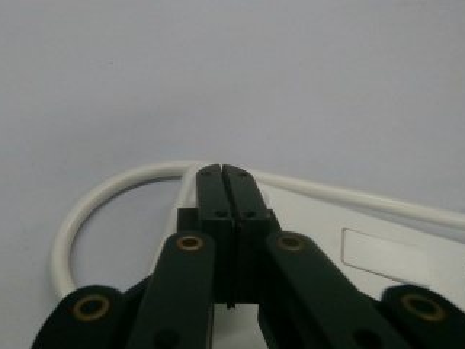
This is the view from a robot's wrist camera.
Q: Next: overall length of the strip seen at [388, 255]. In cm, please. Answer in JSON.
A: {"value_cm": 3.1}
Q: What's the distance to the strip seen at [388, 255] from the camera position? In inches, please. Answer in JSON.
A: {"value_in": 4.4}
